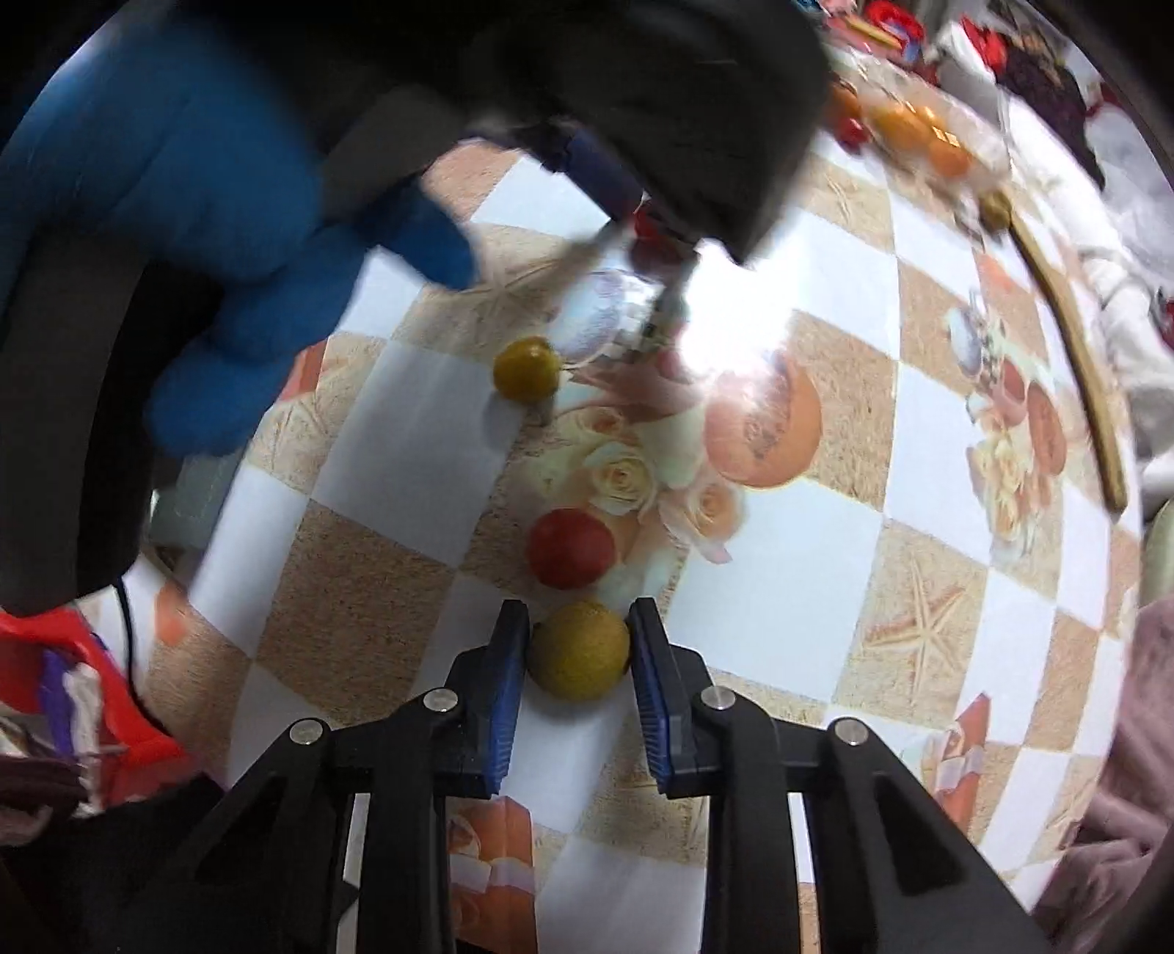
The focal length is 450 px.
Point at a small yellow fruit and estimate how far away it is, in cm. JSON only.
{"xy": [525, 369], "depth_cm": 13.8}
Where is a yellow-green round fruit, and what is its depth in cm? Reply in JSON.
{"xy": [580, 648], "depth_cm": 10.6}
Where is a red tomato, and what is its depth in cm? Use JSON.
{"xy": [571, 547], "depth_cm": 13.0}
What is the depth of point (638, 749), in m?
0.121
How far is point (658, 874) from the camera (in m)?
0.110
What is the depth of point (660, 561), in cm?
13.5
